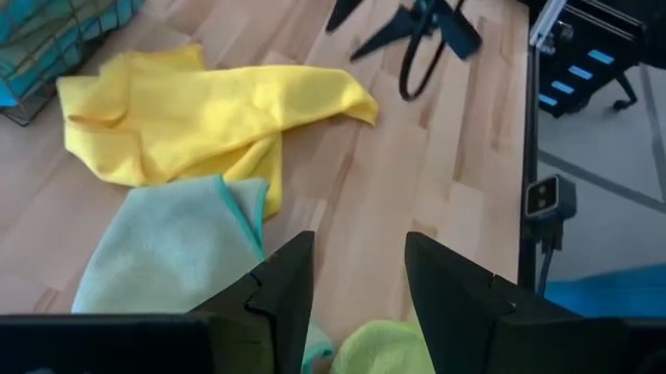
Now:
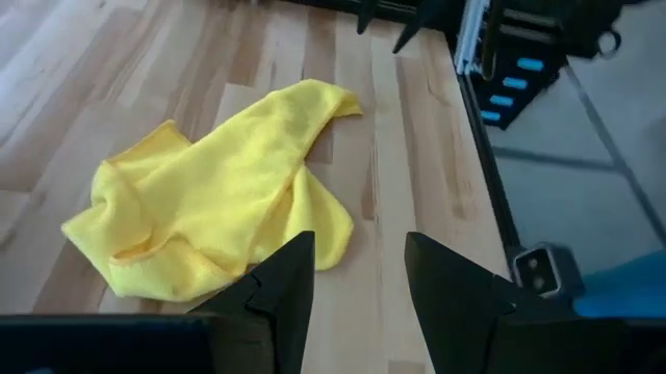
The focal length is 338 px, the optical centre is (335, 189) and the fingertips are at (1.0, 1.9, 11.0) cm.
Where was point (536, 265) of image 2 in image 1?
[544, 191]
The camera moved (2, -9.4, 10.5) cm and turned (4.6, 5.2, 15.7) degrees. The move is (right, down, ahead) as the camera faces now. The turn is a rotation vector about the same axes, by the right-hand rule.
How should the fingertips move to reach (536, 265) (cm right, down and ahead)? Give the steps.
In image 1: (544, 191)
Lens distortion: small
Corrected for the turn = (544, 191) rotated by (-4.6, -5.2, -15.7) degrees = (500, 167)
Shift in y = 167 - 265 = -98 px
Pixels from centre = 167 - 189 = -22 px
Depth = (focal length · move down - pixels from centre · move ahead) / shift = (338 · (-9.4) - (-22) · 10.5) / (-98) = (-3177.2 - (-231)) / (-98) = -2946.2 / (-98) = 30.1 cm
Right of the camera ≈ 18.1 cm
Down from the camera ≈ 6.8 cm
From the fingertips = (right, down, depth) - fingertips = (18.1, 6.8, 30.1) - (1.0, 1.9, 11.0) = (17.1, 4.9, 19.1) cm
Is that point where the fingertips would close? no
